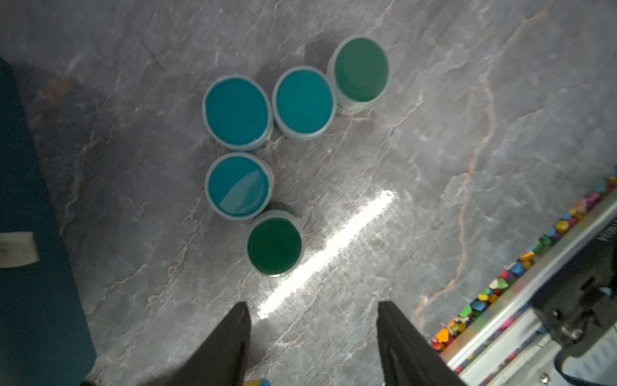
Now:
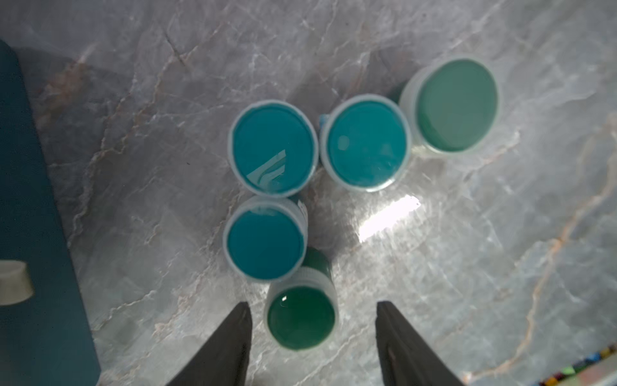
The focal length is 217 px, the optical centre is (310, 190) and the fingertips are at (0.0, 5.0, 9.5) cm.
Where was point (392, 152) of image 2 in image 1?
[323, 105]
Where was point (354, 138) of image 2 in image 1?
[295, 97]
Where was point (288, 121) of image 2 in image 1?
[246, 89]
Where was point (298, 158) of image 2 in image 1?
[256, 116]
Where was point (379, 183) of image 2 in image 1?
[318, 129]
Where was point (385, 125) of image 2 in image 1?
[315, 86]
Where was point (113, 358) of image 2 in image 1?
[108, 340]
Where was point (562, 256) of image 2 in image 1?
[473, 185]
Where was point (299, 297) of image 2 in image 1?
[271, 227]
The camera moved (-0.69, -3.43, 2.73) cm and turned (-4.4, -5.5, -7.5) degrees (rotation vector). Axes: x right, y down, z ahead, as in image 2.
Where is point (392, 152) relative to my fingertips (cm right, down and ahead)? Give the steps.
Match in image 1: (323, 105)
Lens distortion: small
Corrected for the turn = (323, 105) rotated by (4.4, 5.5, 7.5) degrees = (358, 88)
Parallax in y = 88 - 152 = -64 px
Pixels from centre = 88 - 190 = -102 px
Depth = (focal length * move down - pixels from centre * move ahead) / parallax = (217 * (-3.43) - (-102) * 2.73) / (-64) = (-744.31 - (-278.46)) / (-64) = -465.85 / (-64) = 7.3 cm
Right of the camera = (x - centre x) * depth / focal length = (392 - 310) * 7.3 / 217 = 2.8 cm
Down from the camera = (y - centre y) * depth / focal length = (152 - 190) * 7.3 / 217 = -1.3 cm
Offset = (right, down, depth) - fingertips = (2.8, -1.3, 7.3) - (0.0, 5.0, 9.5) = (2.8, -6.3, -2.2) cm
Between the fingers? no
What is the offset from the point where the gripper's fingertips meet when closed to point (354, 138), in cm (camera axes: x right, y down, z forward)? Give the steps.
Match in image 1: (295, 97)
Lens distortion: small
Corrected for the turn = (295, 97) rotated by (4.4, 5.5, 7.5) degrees = (329, 77)
Parallax in y = 77 - 138 = -61 px
Pixels from centre = 77 - 190 = -113 px
Depth = (focal length * move down - pixels from centre * move ahead) / parallax = (217 * (-3.43) - (-113) * 2.73) / (-61) = (-744.31 - (-308.49)) / (-61) = -435.82 / (-61) = 7.1 cm
Right of the camera = (x - centre x) * depth / focal length = (354 - 310) * 7.1 / 217 = 1.4 cm
Down from the camera = (y - centre y) * depth / focal length = (138 - 190) * 7.1 / 217 = -1.7 cm
Offset = (right, down, depth) - fingertips = (1.4, -1.7, 7.1) - (0.0, 5.0, 9.5) = (1.4, -6.7, -2.4) cm
Between the fingers? no
